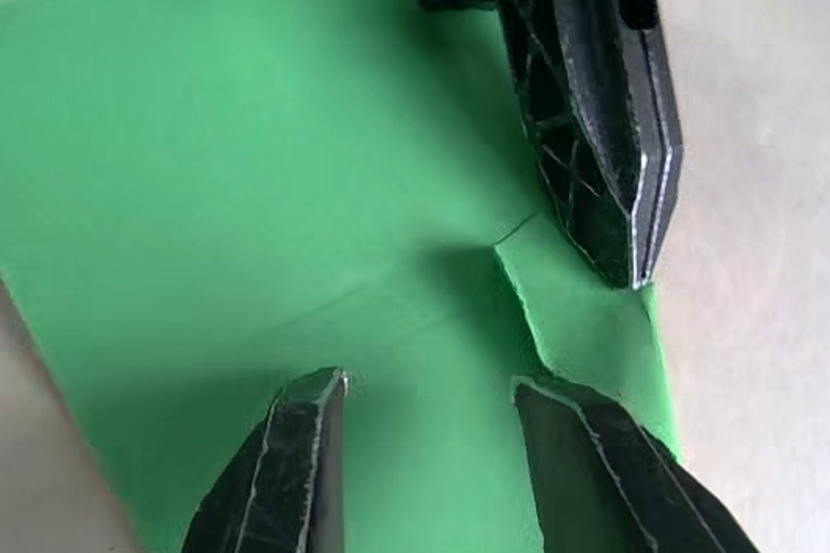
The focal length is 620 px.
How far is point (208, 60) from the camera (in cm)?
11.9
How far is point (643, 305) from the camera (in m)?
0.140
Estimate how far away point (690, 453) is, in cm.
13.8
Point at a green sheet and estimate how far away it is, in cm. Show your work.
Location: (238, 178)
Edge pixels: (76, 417), (534, 173)
Size in the image = sqrt((534 - 76)**2 + (417 - 173)**2) = 519 px
Actual size ~ 10.5 cm
Distance from the camera = focal length * actual size / size in the image = 620 * 10.5 / 519 = 12.5 cm
